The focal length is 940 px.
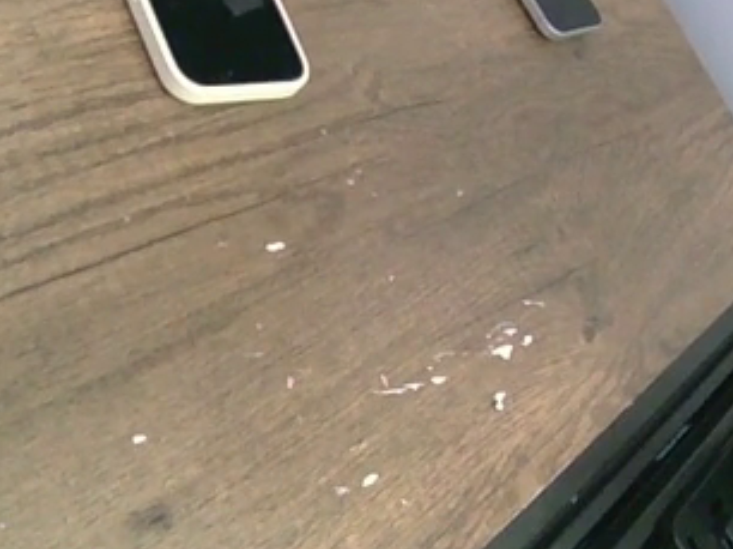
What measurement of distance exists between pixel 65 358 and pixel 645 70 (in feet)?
1.61

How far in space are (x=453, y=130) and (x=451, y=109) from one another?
0.047 feet

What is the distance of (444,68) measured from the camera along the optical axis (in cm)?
52.5

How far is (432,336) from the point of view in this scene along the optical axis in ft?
1.43

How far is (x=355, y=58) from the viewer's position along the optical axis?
1.584 ft

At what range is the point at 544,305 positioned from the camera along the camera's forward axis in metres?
0.49

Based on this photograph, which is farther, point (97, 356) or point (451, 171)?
point (451, 171)

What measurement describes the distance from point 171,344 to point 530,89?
0.31 metres

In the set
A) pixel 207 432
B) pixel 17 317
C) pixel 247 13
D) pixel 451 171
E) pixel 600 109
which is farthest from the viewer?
pixel 600 109

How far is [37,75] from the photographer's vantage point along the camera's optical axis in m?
0.37

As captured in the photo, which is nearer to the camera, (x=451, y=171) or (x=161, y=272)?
(x=161, y=272)

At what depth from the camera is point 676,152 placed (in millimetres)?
650

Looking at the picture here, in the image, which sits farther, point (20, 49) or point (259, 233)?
point (259, 233)

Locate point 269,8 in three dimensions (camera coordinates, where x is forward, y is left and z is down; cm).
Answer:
(44.1, 4.5, -12.5)

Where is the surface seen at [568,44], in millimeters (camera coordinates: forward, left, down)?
(617, -135, -153)

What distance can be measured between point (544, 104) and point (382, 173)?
6.35 inches

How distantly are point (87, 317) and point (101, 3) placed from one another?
0.470 feet

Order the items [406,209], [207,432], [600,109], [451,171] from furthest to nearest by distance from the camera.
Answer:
[600,109] > [451,171] > [406,209] > [207,432]

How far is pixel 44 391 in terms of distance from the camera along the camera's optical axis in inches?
12.56

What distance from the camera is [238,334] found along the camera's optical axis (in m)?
0.37

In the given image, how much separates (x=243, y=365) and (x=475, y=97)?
0.24 meters

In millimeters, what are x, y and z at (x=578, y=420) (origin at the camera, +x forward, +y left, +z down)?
(474, -108, 74)

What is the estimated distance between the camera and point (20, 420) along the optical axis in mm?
311
